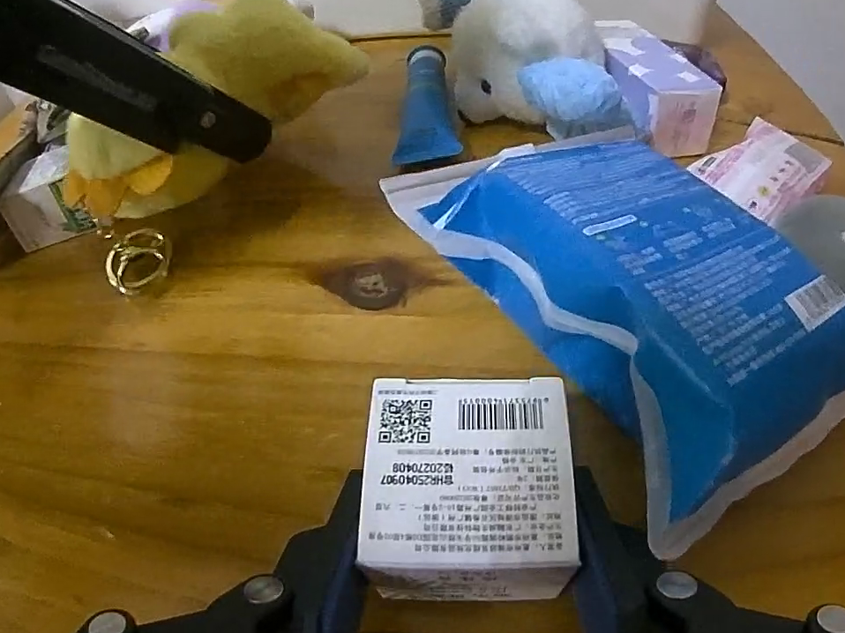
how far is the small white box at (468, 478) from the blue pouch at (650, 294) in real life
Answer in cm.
5.3
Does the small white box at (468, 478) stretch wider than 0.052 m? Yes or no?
No
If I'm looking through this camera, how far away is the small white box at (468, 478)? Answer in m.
0.098
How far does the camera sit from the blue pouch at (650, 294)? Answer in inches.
4.4
